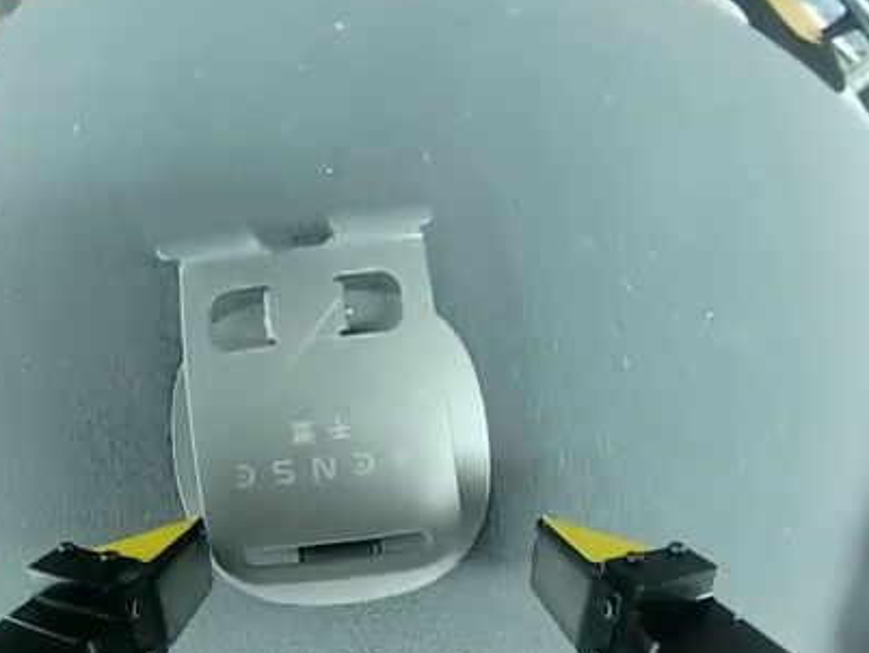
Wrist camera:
Question: How wide does the phone stand measure, in centimeters?
Answer: Approximately 8.5 cm.

Question: How far into the scene is the phone stand, counting from the camera, in centimeters?
Answer: It's roughly 9.9 cm from the lens.

